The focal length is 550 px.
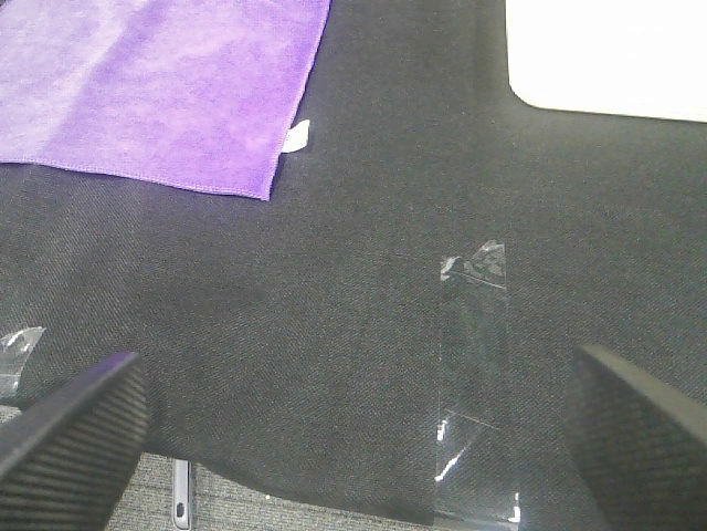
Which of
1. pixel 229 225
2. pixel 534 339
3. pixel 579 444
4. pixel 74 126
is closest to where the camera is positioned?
pixel 579 444

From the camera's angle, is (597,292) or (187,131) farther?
(187,131)

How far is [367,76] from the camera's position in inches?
20.29

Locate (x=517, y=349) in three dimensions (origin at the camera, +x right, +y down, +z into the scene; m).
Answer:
(0.109, 0.068, 0.369)

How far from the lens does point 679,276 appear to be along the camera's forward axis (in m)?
0.40

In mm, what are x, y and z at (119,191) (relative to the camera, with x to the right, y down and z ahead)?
(-184, -43, 437)

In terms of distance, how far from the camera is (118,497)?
105 millimetres

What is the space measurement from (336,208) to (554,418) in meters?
0.21

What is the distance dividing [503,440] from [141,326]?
24.4cm

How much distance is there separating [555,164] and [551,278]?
11.1 cm

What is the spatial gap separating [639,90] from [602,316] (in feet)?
0.79

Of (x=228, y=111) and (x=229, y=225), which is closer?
(x=229, y=225)

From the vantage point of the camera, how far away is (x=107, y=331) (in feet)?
1.22

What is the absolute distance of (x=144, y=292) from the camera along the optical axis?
388 mm

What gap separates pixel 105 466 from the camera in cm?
10.2

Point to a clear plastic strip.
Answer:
(475, 366)

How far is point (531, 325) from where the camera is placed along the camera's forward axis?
0.38 m

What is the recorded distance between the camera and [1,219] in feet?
1.38
